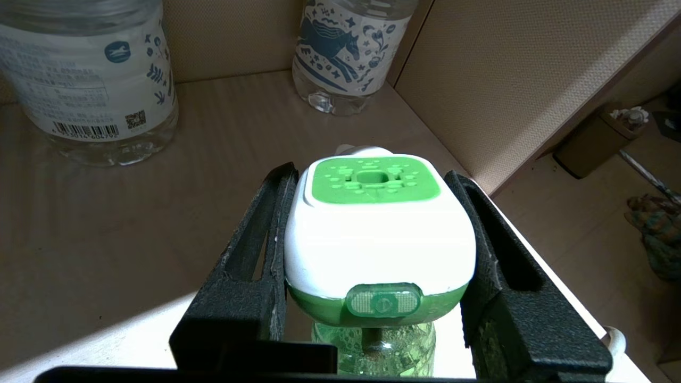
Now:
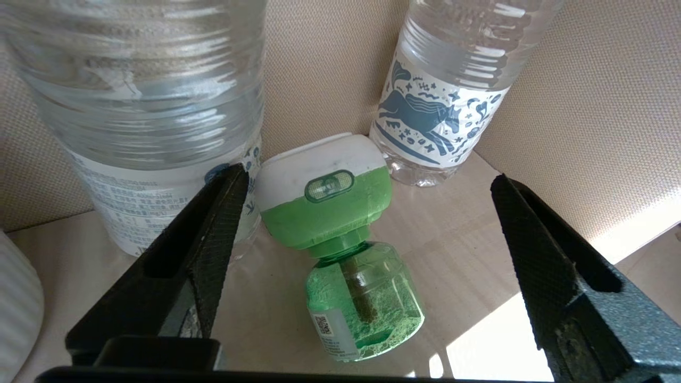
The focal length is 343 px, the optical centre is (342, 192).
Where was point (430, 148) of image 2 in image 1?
[336, 74]
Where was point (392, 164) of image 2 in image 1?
[309, 92]
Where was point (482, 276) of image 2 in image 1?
hidden
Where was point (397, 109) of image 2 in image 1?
[307, 35]
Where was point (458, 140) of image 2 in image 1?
[361, 68]
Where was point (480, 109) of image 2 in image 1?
[376, 38]
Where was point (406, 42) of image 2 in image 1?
out of view
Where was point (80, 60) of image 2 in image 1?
out of view
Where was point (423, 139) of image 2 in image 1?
[329, 64]
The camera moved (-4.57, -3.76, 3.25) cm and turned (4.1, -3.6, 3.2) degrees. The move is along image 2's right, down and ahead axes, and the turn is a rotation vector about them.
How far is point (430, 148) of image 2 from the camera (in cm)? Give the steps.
Match in image 1: (336, 74)
Lens distortion: small
Corrected for the turn = (336, 74) rotated by (-4.1, 3.6, -3.2) degrees = (352, 101)
Shift in x = 352 - 430 = -78 px
Pixels from centre = 352 - 342 = 10 px
Depth = (focal length * move right - pixels from centre * move ahead) / shift = (343 * (-4.57) - 10 * 3.25) / (-78) = (-1567.51 - 32.5) / (-78) = -1600.01 / (-78) = 20.5 cm
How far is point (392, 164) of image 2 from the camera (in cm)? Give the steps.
Match in image 1: (309, 92)
Lens distortion: small
Corrected for the turn = (309, 92) rotated by (-4.1, 3.6, -3.2) degrees = (326, 120)
Shift in x = 326 - 392 = -66 px
Pixels from centre = 326 - 342 = -16 px
Depth = (focal length * move right - pixels from centre * move ahead) / shift = (343 * (-4.57) - (-16) * 3.25) / (-66) = (-1567.51 - (-52)) / (-66) = -1515.51 / (-66) = 23.0 cm
